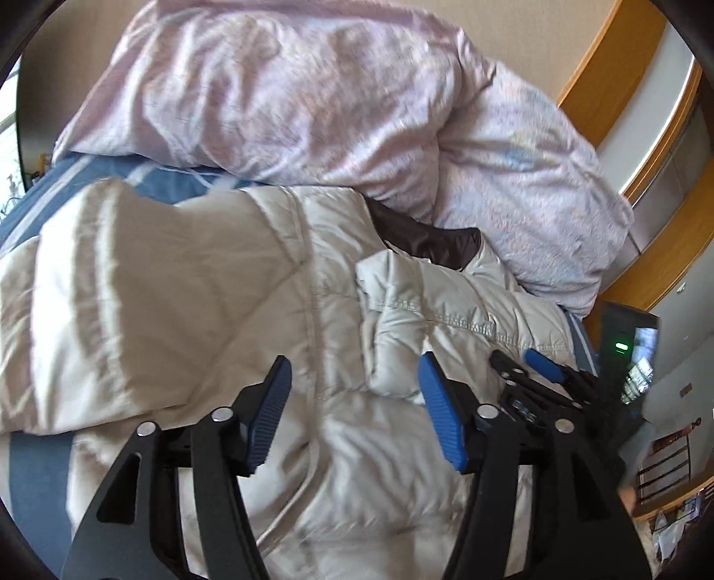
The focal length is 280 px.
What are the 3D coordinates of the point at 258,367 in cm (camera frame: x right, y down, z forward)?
(-6.5, 5.2, 17.1)

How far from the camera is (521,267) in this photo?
16.78 inches

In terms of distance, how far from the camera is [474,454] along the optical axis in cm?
5.9

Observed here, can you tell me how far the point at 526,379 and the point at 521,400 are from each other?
1.16 inches

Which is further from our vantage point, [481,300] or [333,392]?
[481,300]

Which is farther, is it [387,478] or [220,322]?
[220,322]

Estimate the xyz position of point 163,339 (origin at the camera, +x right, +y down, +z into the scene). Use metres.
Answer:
(-0.116, 0.030, 0.134)

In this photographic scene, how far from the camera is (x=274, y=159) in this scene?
295 mm

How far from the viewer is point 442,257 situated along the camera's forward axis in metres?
0.36

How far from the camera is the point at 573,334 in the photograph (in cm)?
48.4

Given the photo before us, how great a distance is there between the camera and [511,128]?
31.5 cm

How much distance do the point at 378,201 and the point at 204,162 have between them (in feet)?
0.77

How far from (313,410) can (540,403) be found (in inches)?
6.09

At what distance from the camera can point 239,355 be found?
6.78 inches

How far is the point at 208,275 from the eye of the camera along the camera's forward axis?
196mm

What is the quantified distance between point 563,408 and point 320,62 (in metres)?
0.41

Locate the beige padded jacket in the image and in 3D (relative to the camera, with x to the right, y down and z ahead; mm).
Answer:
(178, 290), at (-124, 0, 163)

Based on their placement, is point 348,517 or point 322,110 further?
point 322,110
